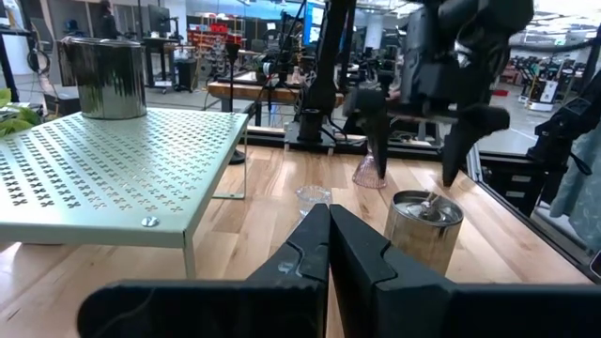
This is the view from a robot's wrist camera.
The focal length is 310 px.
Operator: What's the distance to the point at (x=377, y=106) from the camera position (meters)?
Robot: ~0.340 m
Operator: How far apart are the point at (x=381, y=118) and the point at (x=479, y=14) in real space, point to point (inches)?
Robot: ~5.3 in
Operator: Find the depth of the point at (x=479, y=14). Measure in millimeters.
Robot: ~288 mm
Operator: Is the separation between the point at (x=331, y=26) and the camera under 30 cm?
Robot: Nope
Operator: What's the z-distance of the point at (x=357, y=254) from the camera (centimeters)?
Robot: ~7.0 cm
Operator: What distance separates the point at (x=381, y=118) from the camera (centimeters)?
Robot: ~34.8 cm
